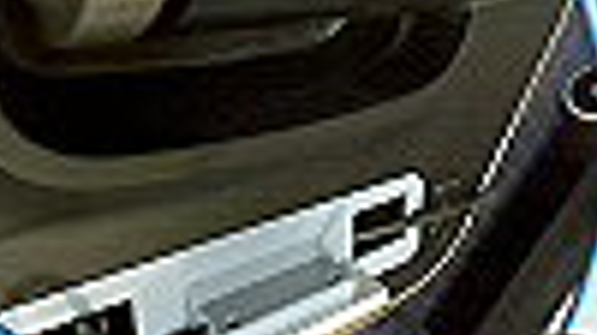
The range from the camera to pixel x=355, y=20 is 26.9 centimetres.
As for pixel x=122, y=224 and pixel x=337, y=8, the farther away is pixel x=122, y=224.
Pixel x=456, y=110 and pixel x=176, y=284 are 17.1 centimetres apart.
